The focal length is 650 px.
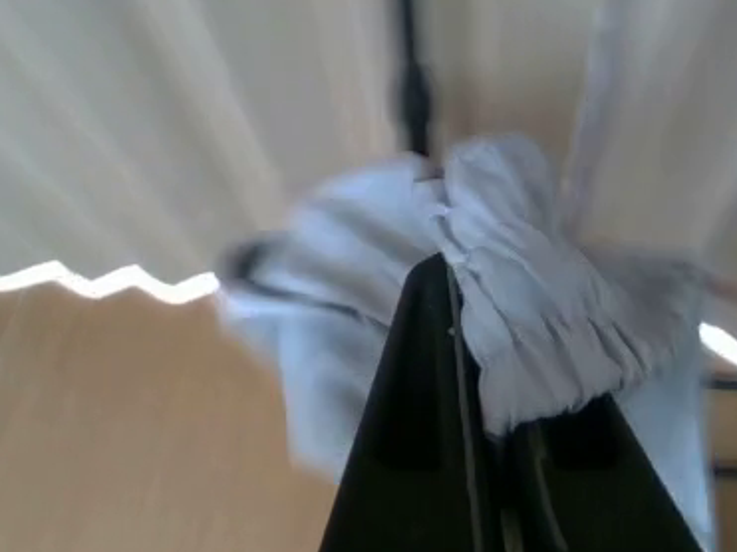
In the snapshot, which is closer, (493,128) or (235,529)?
(493,128)

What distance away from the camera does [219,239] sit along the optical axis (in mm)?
1215

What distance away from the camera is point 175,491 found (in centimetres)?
125.6

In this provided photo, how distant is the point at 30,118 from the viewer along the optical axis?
0.960m

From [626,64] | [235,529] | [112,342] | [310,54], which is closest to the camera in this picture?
[626,64]

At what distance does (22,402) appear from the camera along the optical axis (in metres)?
1.408

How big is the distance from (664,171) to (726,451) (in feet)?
1.936

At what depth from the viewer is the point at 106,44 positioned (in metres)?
0.810

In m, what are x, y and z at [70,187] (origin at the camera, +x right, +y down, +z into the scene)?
(-0.486, -0.144, 1.119)

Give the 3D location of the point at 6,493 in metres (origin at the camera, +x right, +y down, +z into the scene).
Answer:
(-0.704, 0.427, 1.314)

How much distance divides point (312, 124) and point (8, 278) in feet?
3.354

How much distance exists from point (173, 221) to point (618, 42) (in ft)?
2.634

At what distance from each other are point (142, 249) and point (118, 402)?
33.3cm

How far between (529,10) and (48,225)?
99.5cm

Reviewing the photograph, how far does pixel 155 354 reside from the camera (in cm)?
140.2

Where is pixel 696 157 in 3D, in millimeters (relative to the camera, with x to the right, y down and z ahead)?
(410, -148, 787)

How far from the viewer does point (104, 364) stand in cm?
141.4

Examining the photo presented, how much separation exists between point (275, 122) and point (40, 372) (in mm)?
914

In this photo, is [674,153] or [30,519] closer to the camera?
[674,153]

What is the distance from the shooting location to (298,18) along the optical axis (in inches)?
28.10

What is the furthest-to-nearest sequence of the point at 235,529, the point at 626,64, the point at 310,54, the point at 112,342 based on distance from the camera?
the point at 112,342, the point at 235,529, the point at 310,54, the point at 626,64

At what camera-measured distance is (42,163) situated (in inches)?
42.02
